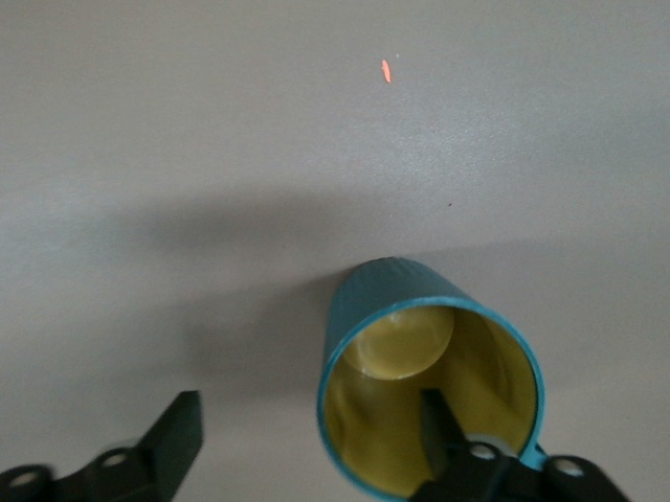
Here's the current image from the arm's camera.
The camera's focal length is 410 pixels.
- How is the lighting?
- The lighting is rather dim, with soft shadows on the surface.
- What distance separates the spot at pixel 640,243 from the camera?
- 22.3 cm.
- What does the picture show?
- A blue-teal cup with a yellow inside lies on a plain grey surface, with one black gripper finger reaching into it and the other off to the left.
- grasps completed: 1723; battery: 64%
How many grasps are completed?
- 1723 grasps
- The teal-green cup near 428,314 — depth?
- The camera is 22.0 cm from the teal-green cup near 428,314.
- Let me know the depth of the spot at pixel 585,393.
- Roughly 23.6 cm from the viewpoint.
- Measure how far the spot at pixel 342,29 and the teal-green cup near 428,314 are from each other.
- 15.6 cm
